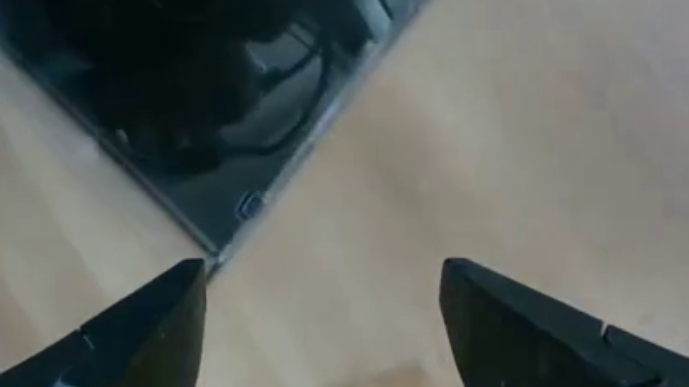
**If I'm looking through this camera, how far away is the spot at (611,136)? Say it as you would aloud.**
thirteen centimetres

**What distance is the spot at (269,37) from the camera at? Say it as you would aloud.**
fifteen centimetres

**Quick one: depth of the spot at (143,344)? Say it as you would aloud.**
seven centimetres

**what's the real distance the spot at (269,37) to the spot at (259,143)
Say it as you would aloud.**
three centimetres

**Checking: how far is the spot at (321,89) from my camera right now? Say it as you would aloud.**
fifteen centimetres

